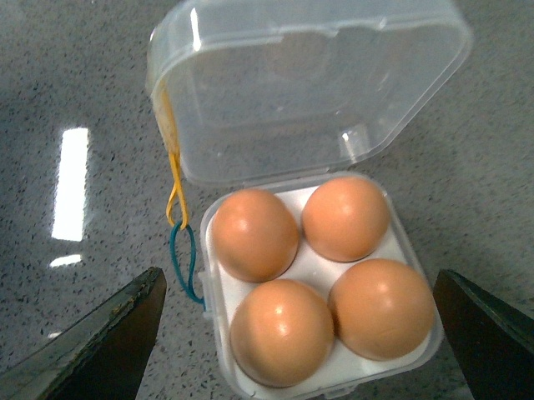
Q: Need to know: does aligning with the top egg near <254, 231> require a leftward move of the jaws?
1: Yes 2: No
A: 1
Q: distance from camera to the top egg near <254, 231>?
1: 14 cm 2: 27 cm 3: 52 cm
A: 1
